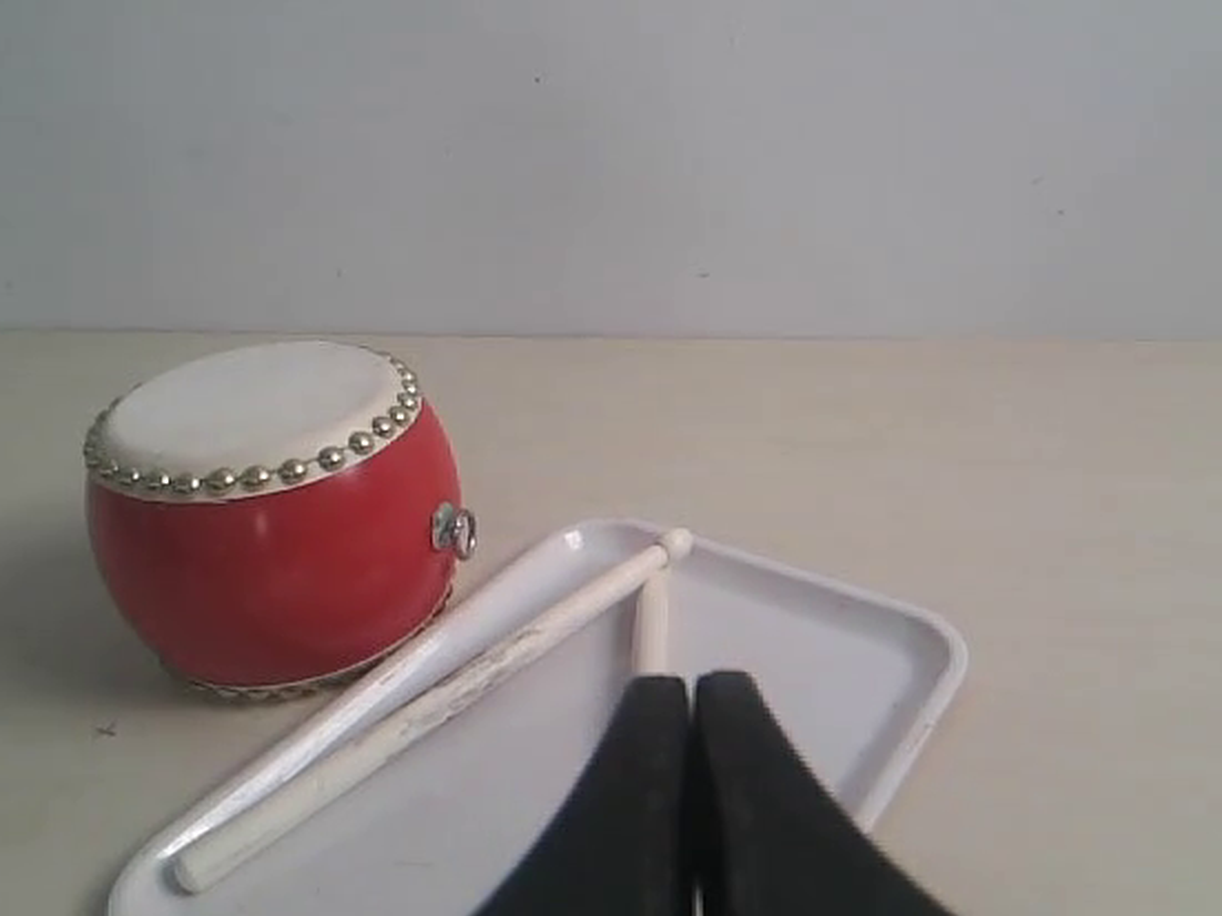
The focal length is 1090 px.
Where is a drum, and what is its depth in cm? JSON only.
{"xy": [265, 548], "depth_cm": 37.7}
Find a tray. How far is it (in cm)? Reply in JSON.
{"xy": [852, 653], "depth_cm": 42.4}
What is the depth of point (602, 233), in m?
0.66
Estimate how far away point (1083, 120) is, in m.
0.58
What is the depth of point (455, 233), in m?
0.67
